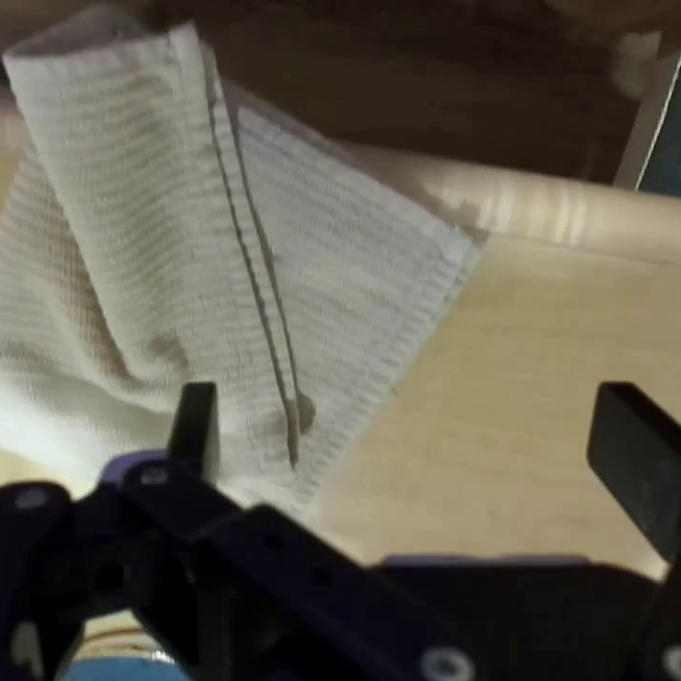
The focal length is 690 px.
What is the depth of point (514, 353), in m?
0.32
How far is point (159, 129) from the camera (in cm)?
27.7
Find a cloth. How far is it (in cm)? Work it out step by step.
Position in the image: (143, 235)
Endpoints: (14, 182), (362, 426)
Span in the image = √((362 - 14)² + (426 - 182)²) = 425 px
True span ≈ 19.5 cm
Distance from the camera = focal length · true span / span in the image = 690 · 19.5 / 425 = 31.7 cm
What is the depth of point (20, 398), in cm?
33.5
